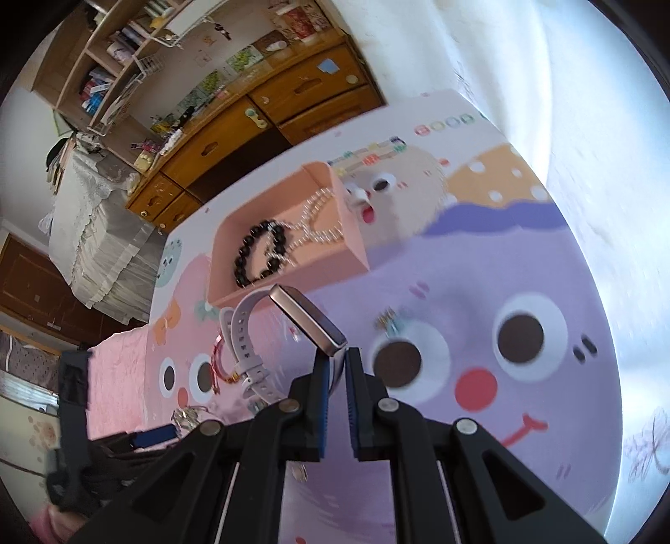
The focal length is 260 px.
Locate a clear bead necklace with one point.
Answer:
(314, 222)

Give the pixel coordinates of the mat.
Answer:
[503,440]

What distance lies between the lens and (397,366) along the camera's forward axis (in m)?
0.19

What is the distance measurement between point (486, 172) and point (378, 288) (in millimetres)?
166

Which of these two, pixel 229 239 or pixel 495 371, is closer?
pixel 495 371

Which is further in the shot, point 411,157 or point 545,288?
point 411,157

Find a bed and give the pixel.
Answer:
(92, 234)

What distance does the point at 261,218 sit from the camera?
0.32m

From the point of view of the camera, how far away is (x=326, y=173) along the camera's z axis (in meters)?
0.26

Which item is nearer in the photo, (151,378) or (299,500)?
(299,500)

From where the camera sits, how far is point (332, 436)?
0.19 meters

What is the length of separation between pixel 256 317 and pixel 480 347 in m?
0.23

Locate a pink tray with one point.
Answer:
[352, 234]

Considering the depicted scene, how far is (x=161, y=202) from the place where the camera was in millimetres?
918

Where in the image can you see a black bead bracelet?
(262, 253)

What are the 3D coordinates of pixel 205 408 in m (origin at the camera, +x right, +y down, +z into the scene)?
(-0.168, 0.155, 0.273)

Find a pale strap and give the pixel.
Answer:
(245, 335)

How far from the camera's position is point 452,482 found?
0.05 metres

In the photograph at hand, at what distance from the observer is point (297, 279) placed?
231mm

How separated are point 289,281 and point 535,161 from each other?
275 mm

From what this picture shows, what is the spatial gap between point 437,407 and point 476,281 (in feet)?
0.34

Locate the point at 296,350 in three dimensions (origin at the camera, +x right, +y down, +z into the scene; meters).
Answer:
(-0.038, 0.060, 0.242)

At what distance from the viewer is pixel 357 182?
0.28 m
